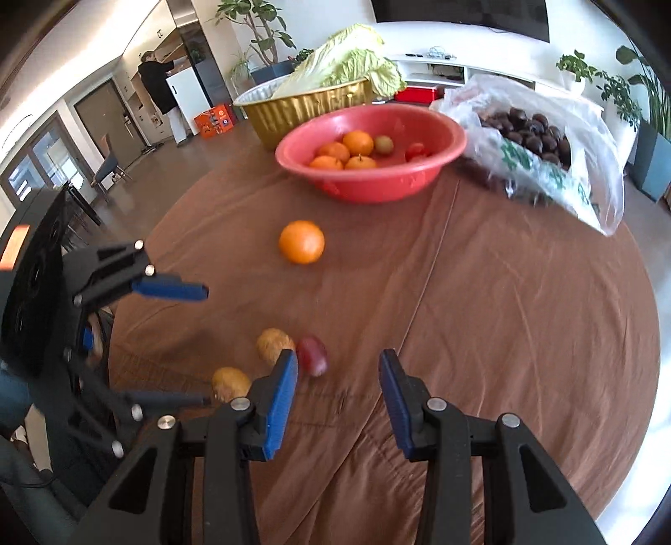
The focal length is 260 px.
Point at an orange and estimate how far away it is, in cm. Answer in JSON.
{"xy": [301, 239], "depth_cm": 19.0}
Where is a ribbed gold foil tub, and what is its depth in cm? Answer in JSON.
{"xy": [273, 118], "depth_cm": 29.5}
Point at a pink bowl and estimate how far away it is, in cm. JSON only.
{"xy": [430, 133], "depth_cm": 24.0}
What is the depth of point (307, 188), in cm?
27.6
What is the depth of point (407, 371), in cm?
14.6
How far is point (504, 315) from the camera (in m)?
0.149
